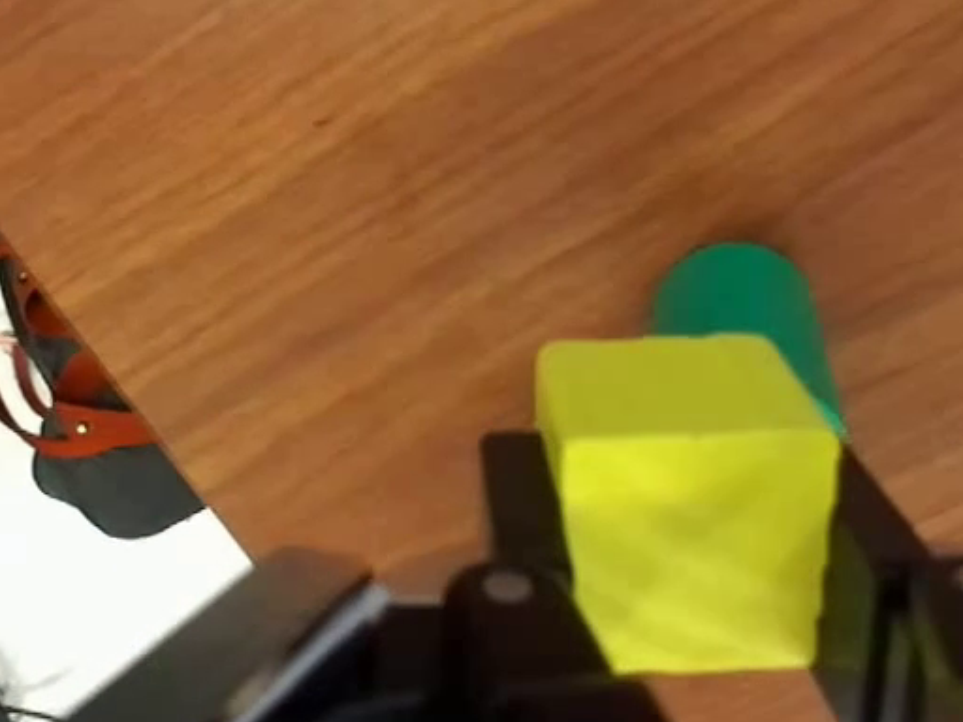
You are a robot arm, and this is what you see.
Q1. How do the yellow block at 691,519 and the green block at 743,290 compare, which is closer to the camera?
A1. the yellow block

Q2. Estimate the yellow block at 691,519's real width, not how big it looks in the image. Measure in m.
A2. approximately 0.031 m

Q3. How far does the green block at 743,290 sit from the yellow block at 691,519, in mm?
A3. approximately 98 mm

